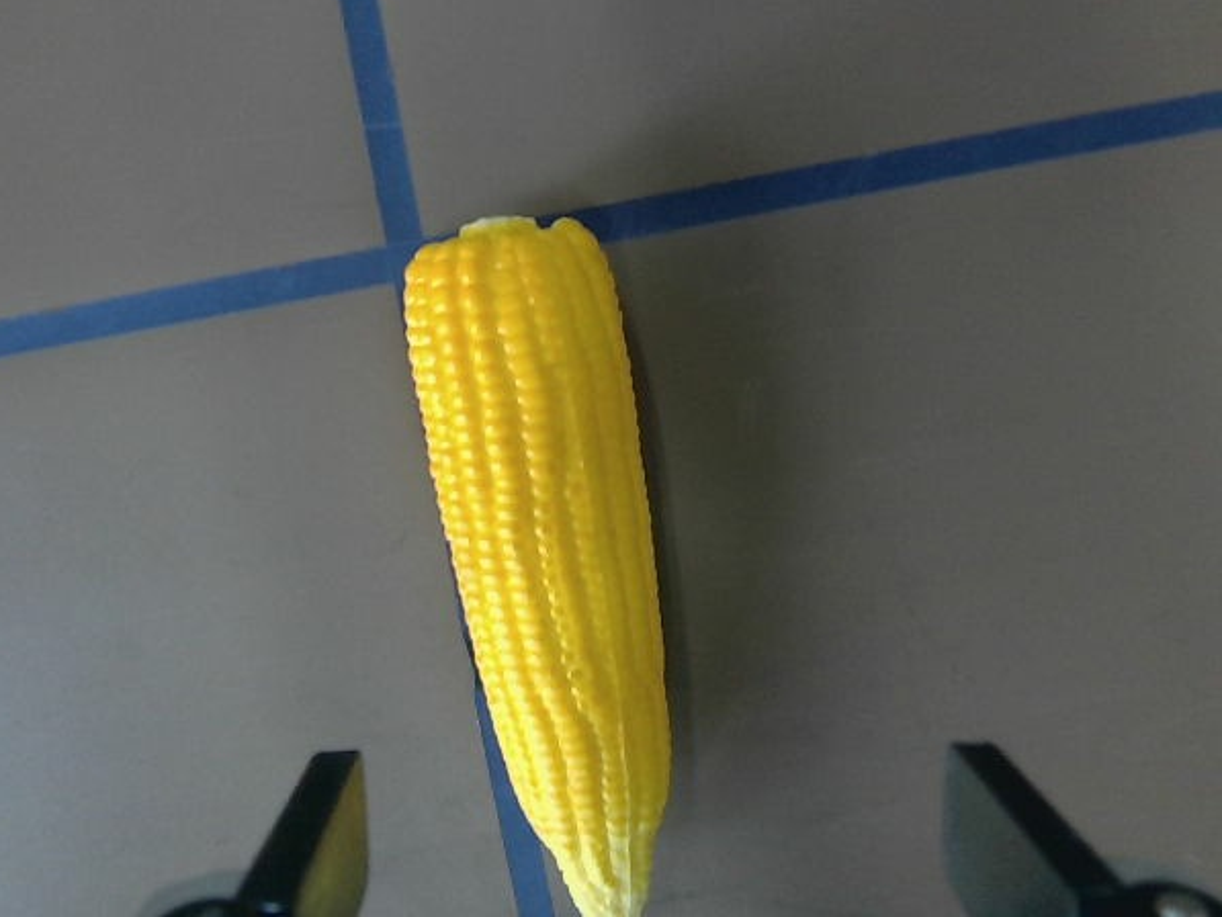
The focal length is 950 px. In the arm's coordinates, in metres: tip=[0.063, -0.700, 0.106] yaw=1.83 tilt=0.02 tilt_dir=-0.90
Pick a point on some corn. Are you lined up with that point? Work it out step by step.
Corn: pixel (518, 359)
Spot straight below the gripper: (630, 634)
Gap right in the picture ≈ -0.025 m
Gap up in the picture ≈ 0.067 m
Picture right, in the arm's axes = (cos(yaw), sin(yaw)) = (cos(1.83), sin(1.83)) = (-0.256, 0.967)
Picture up, in the arm's axes = (-sin(yaw), cos(yaw)) = (-0.967, -0.256)
Move = gap right · picture right + gap up · picture up = -0.025 · (-0.256, 0.967) + 0.067 · (-0.967, -0.256) = (-0.058, -0.041) m
Goal = tip + move = (0.063, -0.700) + (-0.058, -0.041) = (0.005, -0.741) m
Length of the move = √((-0.058)² + (-0.041)²) = 0.071 m
Lined up (within 0.02 m)? 0.071 ≥ 0.02, so no
